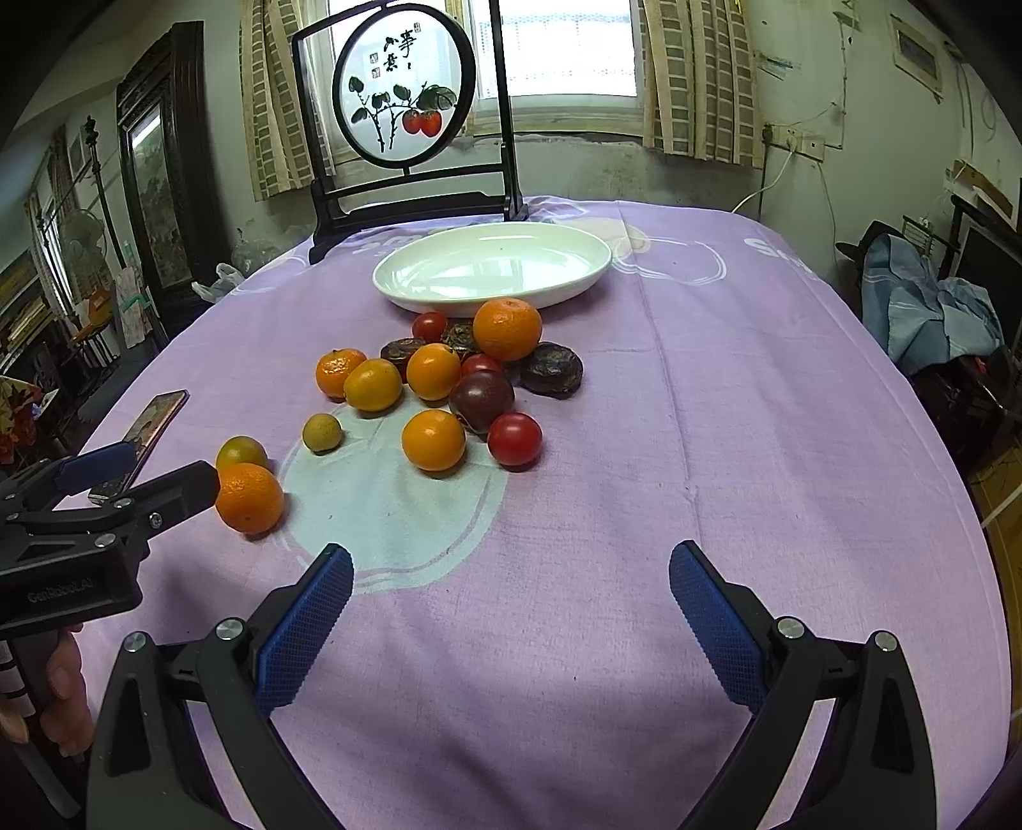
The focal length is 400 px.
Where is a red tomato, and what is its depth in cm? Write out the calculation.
Pixel: (516, 436)
Edges: (509, 467), (520, 412)
Size in pixels = √((520 − 509)² + (467 − 412)²) = 56 px
True size ≈ 3.0 cm
Depth = focal length × true size / size in pixels = 400 × 3.0 / 56 = 21.4 cm
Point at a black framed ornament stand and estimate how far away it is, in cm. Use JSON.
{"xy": [335, 223], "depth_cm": 58.9}
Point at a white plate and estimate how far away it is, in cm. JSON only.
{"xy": [544, 264], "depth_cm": 42.4}
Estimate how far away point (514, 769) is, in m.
0.11
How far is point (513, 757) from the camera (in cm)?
11.6
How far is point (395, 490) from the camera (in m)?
0.22
